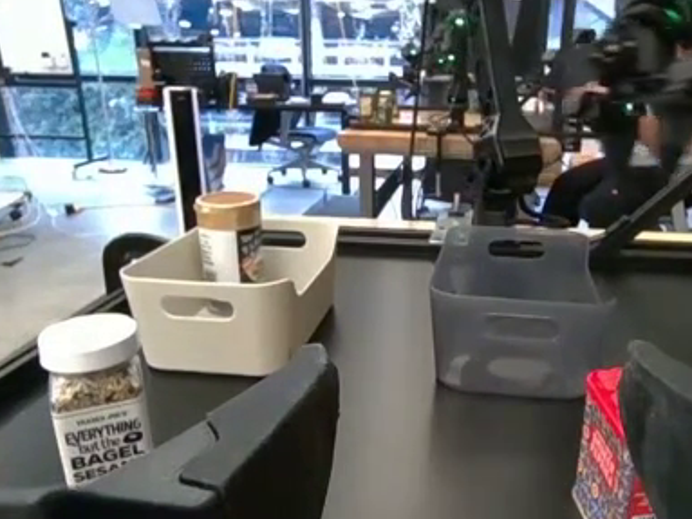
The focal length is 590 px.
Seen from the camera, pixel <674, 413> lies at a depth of 7.9 centimetres.
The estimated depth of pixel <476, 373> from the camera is 47.8 centimetres.
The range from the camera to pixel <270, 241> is 68.7 centimetres.
